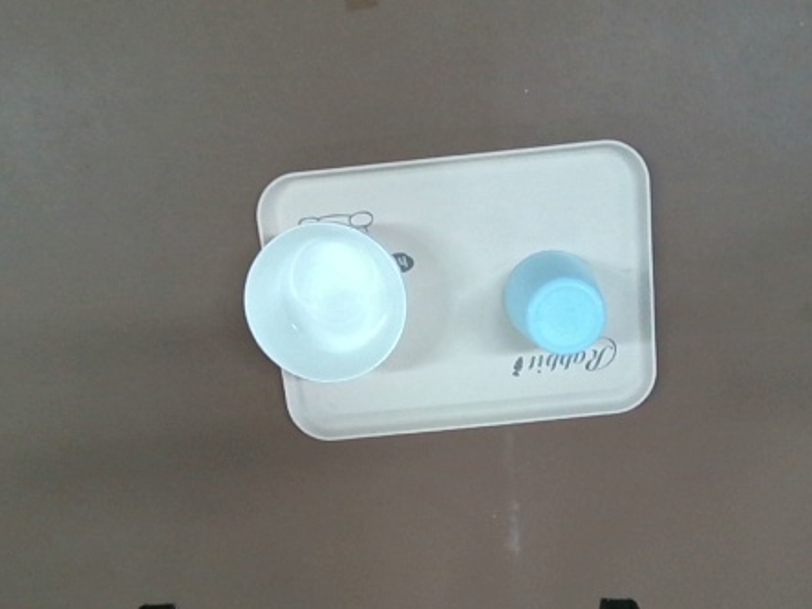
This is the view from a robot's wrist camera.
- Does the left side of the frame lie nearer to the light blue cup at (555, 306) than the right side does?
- No.
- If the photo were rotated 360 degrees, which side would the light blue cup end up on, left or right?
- Right.
